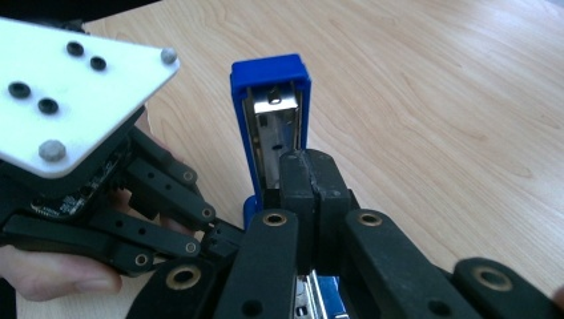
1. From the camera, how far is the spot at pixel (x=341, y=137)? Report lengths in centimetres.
Looks like 24.5 cm.
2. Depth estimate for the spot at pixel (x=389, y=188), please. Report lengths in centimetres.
Approximately 21.6 cm.
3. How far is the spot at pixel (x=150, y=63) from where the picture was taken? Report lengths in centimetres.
Depth: 10.0 cm.
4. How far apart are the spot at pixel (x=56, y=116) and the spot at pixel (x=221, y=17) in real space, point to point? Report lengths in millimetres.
It's about 321 mm.
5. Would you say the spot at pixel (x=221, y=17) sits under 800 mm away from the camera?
Yes.
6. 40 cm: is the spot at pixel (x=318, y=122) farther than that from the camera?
No.
